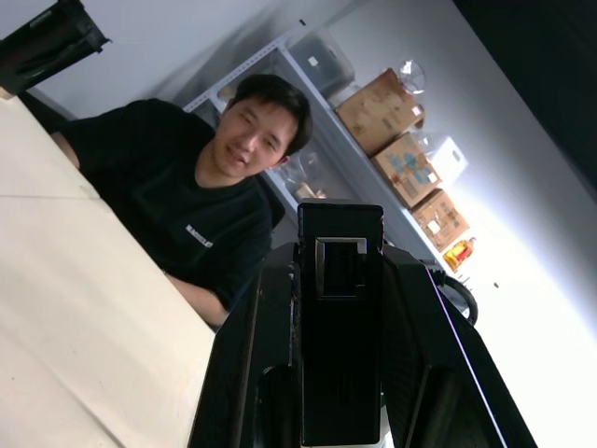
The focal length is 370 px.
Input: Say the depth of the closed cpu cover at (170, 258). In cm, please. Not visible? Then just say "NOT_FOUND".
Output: NOT_FOUND
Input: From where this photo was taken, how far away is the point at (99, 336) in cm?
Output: 36.3 centimetres
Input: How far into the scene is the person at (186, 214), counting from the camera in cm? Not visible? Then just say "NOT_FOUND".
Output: 89.0 centimetres
